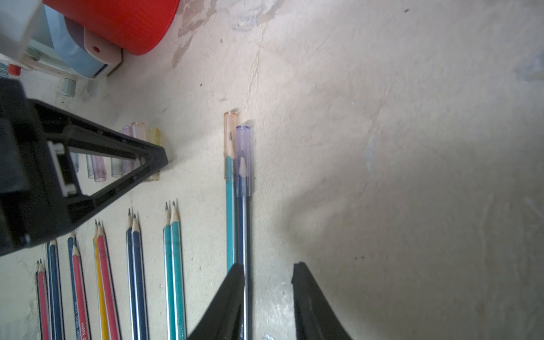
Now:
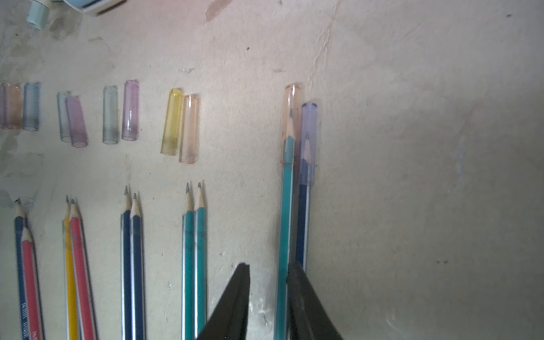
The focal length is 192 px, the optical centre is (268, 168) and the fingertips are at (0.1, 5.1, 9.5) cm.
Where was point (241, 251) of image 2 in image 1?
[205, 256]
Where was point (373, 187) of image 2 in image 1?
[299, 192]
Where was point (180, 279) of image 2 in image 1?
[165, 280]
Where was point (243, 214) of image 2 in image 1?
[205, 225]
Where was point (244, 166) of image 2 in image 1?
[204, 184]
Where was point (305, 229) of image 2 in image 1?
[243, 235]
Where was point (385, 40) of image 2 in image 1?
[301, 57]
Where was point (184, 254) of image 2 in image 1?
[165, 260]
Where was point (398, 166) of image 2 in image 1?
[317, 171]
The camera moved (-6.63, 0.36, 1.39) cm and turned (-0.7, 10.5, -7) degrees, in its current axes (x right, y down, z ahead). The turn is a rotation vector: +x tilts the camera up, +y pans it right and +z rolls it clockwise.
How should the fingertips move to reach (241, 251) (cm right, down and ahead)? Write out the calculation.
In image 1: (205, 256)
Lens distortion: small
Without the rotation = (205, 256) rotated by (0.7, -10.5, 7) degrees = (152, 250)
Shift in x = 152 - 241 = -89 px
Pixels from centre = 152 - 268 = -116 px
Depth = (focal length × move right - pixels from centre × move ahead) / shift = (192 × (-6.63) - (-116) × 1.39) / (-89) = (-1272.96 - (-161.24)) / (-89) = -1111.72 / (-89) = 12.5 cm
Right of the camera ≈ -1.8 cm
Down from the camera ≈ 5.1 cm
Offset = (right, down, depth) - fingertips = (-1.8, 5.1, 12.5) - (0.1, 5.1, 9.5) = (-1.9, 0.0, 3.0) cm
Between the fingers? no
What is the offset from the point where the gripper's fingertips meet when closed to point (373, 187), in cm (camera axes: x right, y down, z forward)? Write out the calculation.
In image 1: (299, 192)
Lens distortion: small
Without the rotation = (299, 192) rotated by (0.7, -10.5, 7) degrees = (261, 191)
Shift in x = 261 - 373 = -112 px
Pixels from centre = 261 - 268 = -7 px
Depth = (focal length × move right - pixels from centre × move ahead) / shift = (192 × (-6.63) - (-7) × 1.39) / (-112) = (-1272.96 - (-9.73)) / (-112) = -1263.23 / (-112) = 11.3 cm
Right of the camera = (x - centre x) × depth / focal length = (373 - 268) × 11.3 / 192 = 6.2 cm
Down from the camera = (y - centre y) × depth / focal length = (187 - 168) × 11.3 / 192 = 1.1 cm
Offset = (right, down, depth) - fingertips = (6.2, 1.1, 11.3) - (0.1, 5.1, 9.5) = (6.1, -4.0, 1.8) cm
Between the fingers? no
